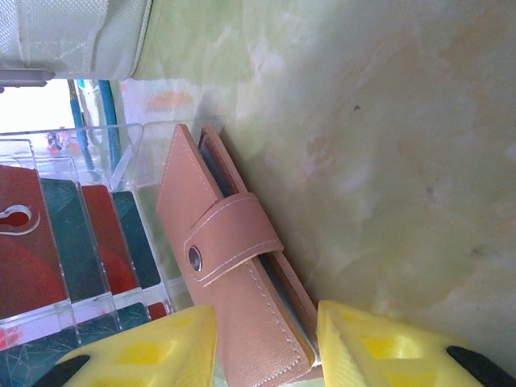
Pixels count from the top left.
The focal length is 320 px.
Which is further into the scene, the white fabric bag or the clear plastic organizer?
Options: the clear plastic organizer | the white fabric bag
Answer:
the clear plastic organizer
